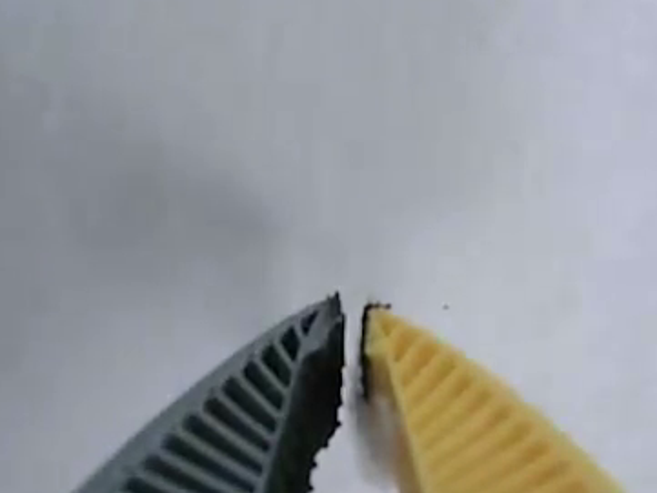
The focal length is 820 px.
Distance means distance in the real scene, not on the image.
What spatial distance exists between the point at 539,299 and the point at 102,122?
0.08 meters

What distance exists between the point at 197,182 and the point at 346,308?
0.03m

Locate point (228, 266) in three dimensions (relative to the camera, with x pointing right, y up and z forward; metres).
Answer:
(-0.016, -0.003, 0.136)

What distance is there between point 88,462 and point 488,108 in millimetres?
87

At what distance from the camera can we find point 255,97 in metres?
0.13

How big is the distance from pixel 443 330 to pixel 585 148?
0.132 feet

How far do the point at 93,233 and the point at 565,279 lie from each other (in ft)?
0.26

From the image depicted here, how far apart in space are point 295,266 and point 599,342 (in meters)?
0.06

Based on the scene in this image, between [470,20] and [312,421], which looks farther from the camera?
[470,20]

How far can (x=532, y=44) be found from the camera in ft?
0.45

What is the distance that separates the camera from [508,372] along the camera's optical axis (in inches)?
5.56

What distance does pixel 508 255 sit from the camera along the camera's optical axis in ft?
0.46

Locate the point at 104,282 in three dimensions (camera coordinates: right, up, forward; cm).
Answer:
(-3.5, -0.6, 13.5)

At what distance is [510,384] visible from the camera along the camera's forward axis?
142mm

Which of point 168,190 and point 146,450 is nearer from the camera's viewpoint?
point 146,450

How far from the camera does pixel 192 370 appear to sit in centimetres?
13.7

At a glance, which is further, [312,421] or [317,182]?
[317,182]

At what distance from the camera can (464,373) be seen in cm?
11.0

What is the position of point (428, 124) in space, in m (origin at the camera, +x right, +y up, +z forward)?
(0.017, 0.021, 0.137)

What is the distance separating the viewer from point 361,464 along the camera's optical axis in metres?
0.14

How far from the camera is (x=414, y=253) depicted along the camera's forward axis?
13.8 cm
